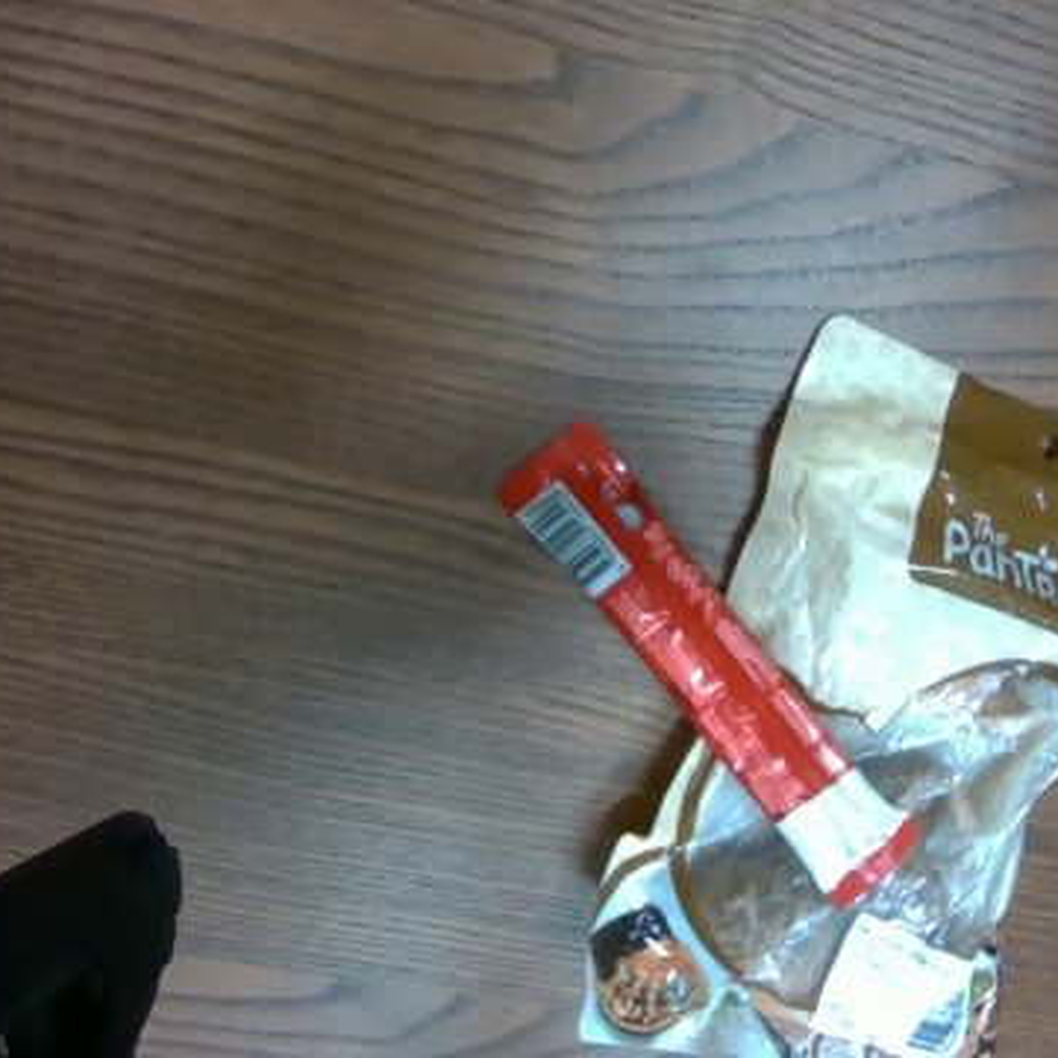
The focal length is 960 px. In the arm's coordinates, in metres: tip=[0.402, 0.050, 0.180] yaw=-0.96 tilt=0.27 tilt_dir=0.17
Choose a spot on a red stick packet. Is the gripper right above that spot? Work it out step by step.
Red stick packet: at (571, 495)
Going straight down, the gripper lands at: (596, 521)
Offset right in the picture ≈ -0.007 m
Offset up in the picture ≈ 0.007 m
Picture right, in the arm's axes = (cos(yaw), sin(yaw)) = (cos(-0.96), sin(-0.96)) = (0.574, -0.819)
Picture up, in the arm's axes = (-sin(yaw), cos(yaw)) = (0.819, 0.574)
Move = offset right × picture right + offset up × picture up = -0.007 × (0.574, -0.819) + 0.007 × (0.819, 0.574) = (0.002, 0.010) m
Target = tip + move = (0.402, 0.050) + (0.002, 0.010) = (0.404, 0.060) m
Length of the move = √(0.002² + 0.010²) = 0.010 m
Lined up (within 0.02 m)? 0.010 < 0.02, so yes
